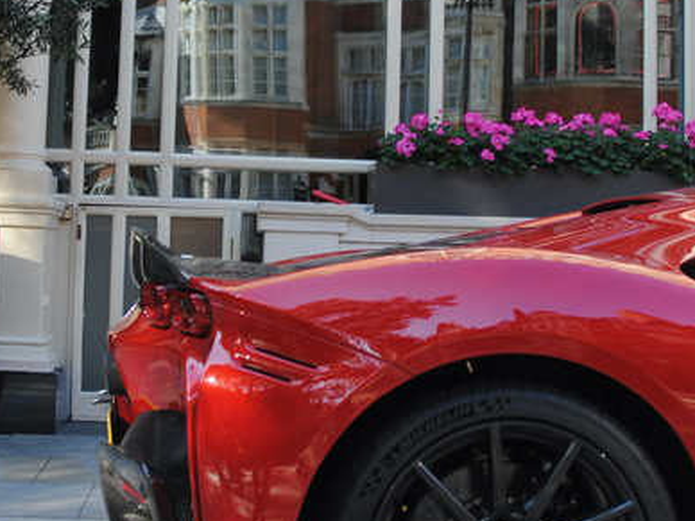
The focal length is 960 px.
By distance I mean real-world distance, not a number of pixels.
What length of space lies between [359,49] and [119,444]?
5.30 meters

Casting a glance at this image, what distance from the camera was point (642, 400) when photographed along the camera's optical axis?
207 centimetres

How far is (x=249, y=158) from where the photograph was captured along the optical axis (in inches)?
276

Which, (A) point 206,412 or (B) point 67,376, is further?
(B) point 67,376

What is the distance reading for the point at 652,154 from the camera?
6804 mm

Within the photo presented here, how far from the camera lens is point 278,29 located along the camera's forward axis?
7107 mm

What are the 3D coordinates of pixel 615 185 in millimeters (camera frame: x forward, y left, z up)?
(6761, -1894, 533)

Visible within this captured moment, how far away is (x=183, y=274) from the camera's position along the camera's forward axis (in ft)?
6.96

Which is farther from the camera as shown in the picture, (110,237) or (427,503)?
(110,237)

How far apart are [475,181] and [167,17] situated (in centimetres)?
257

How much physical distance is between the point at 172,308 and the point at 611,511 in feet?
3.41

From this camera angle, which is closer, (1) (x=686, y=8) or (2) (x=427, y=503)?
(2) (x=427, y=503)

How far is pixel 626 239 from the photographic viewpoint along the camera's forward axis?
7.94 ft

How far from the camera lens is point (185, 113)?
700cm

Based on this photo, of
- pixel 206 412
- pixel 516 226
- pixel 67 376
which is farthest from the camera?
pixel 67 376

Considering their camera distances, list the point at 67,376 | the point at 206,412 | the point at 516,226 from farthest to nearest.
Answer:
1. the point at 67,376
2. the point at 516,226
3. the point at 206,412

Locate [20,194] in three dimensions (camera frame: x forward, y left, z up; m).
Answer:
(6.01, 2.05, 0.42)

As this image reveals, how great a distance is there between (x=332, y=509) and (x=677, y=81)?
6.41 m

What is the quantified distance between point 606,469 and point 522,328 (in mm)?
353

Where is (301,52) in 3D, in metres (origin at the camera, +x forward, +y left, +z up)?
(7.13, 0.34, 1.56)

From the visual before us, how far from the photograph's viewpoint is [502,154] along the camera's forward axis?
22.0 feet

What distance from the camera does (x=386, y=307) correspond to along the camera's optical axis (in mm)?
2014

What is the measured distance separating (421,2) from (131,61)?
2.24 m
